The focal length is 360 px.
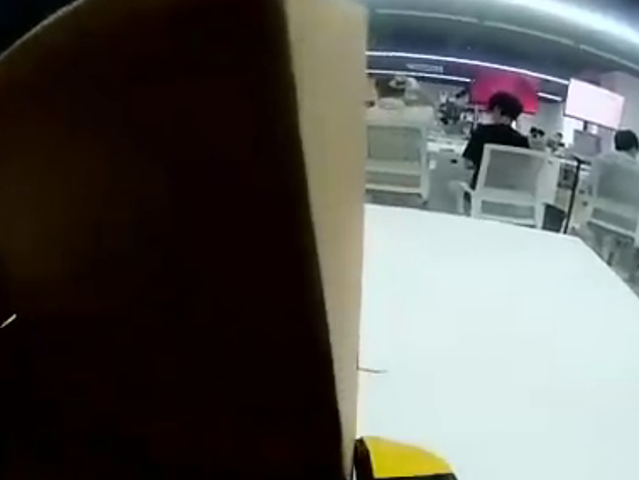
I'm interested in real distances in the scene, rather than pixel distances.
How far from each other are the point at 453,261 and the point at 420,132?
1952mm

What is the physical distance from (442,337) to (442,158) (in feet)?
8.132

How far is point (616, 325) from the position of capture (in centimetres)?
35.8

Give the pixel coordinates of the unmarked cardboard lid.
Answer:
(159, 257)

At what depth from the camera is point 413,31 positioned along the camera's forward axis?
3.798m

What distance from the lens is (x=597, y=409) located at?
227mm

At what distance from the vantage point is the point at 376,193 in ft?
8.221

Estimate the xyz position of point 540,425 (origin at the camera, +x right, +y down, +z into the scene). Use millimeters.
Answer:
(186, 151, 226)

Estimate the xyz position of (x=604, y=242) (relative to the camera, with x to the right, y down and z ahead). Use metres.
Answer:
(2.199, -0.051, 2.113)

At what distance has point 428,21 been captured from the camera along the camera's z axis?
3681 millimetres

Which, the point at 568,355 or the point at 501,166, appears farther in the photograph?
the point at 501,166

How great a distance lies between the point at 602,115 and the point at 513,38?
2062 millimetres

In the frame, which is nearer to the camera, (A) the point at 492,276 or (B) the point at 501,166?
(A) the point at 492,276

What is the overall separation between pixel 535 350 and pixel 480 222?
50.4cm

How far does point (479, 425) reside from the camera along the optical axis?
0.774 feet

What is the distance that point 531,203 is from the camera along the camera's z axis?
199.4 cm

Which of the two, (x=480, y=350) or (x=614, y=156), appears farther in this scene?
(x=614, y=156)

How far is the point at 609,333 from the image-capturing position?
1.123 feet
